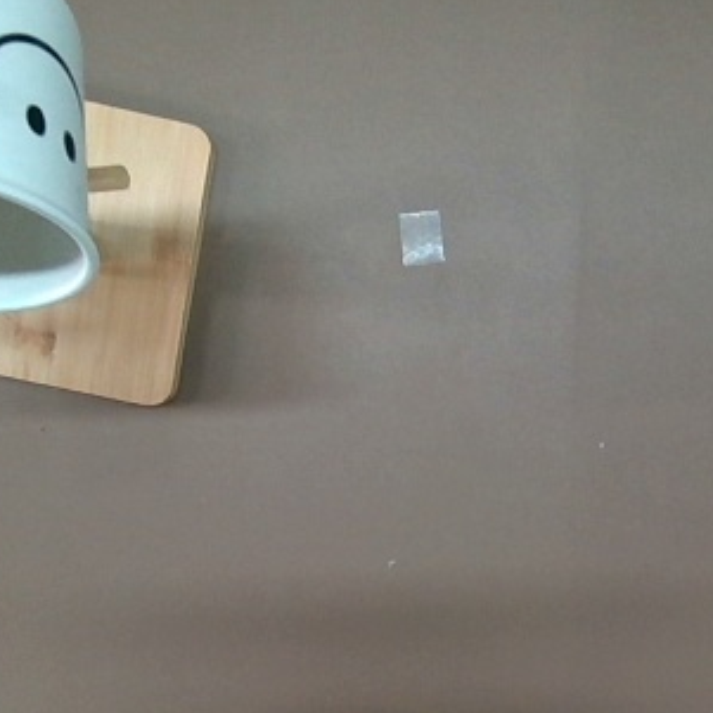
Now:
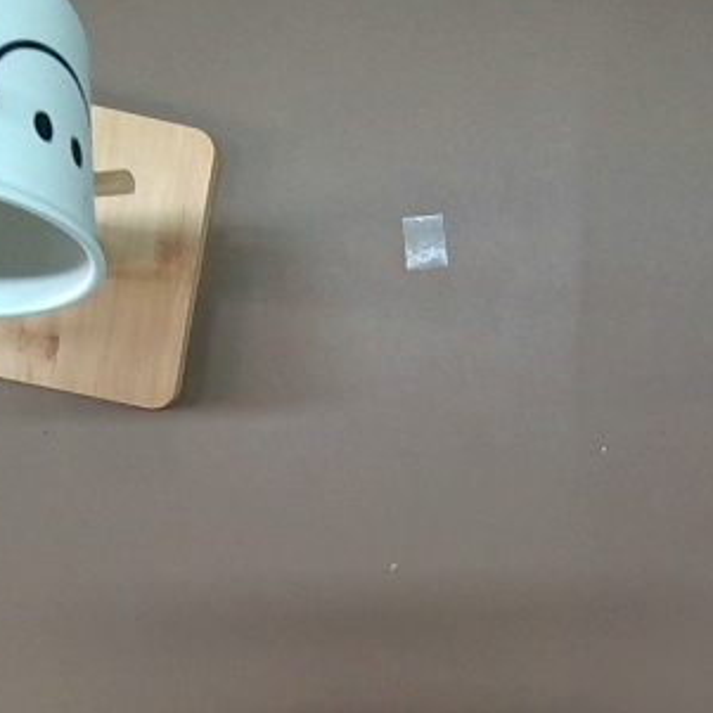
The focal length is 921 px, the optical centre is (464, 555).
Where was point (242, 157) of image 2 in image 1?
[239, 153]
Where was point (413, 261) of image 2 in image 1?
[410, 257]
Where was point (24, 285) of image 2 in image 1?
[19, 281]
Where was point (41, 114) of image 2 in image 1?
[34, 109]
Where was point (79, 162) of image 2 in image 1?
[72, 156]
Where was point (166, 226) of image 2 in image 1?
[163, 222]
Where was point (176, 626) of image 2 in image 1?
[174, 623]
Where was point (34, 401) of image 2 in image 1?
[31, 398]
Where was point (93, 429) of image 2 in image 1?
[90, 427]
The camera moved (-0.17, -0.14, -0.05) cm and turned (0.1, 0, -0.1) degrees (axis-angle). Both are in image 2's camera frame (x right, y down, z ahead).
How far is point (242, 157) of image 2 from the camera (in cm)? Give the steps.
Match in image 1: (239, 153)
Lens distortion: small
With the camera's turn undone = (239, 153) rotated by (-0.1, 0, 0.1) degrees = (240, 155)
Disparity in x = 240 - 242 = -2 px, too small to triangulate
Depth by eye: about 52.5 cm
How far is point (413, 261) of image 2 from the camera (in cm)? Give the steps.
Match in image 1: (410, 257)
Lens distortion: small
With the camera's turn undone = (410, 257) rotated by (-0.1, 0, 0.1) degrees = (411, 259)
Disparity in x = 411 - 413 = -2 px, too small to triangulate
Depth by eye: about 53.7 cm
